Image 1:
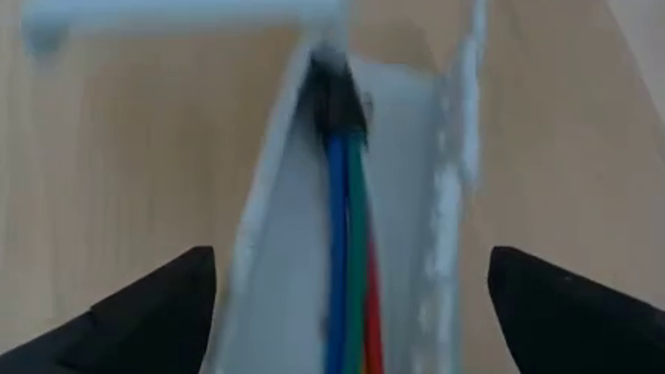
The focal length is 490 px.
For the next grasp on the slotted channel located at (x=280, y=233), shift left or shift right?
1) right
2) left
2) left

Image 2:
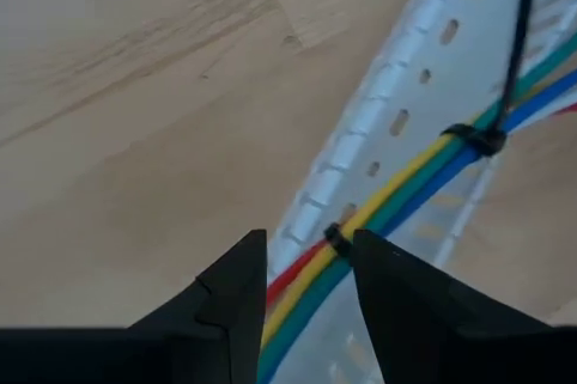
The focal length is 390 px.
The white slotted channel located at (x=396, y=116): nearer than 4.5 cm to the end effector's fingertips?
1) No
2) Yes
1) No

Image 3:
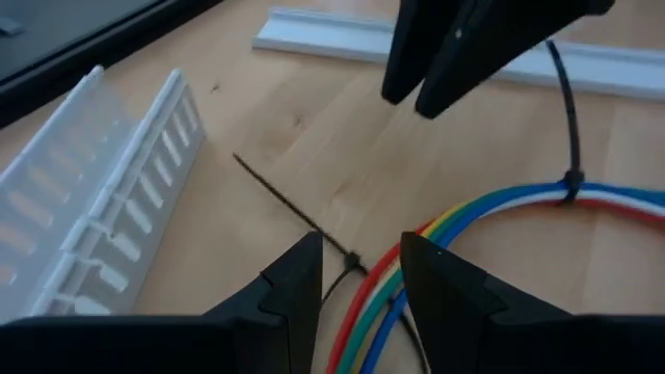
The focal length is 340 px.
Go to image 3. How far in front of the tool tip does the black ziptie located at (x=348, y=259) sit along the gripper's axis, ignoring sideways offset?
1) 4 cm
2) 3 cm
1) 4 cm

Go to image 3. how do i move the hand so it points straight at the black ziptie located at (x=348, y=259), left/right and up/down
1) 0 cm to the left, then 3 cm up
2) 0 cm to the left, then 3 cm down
2) 0 cm to the left, then 3 cm down

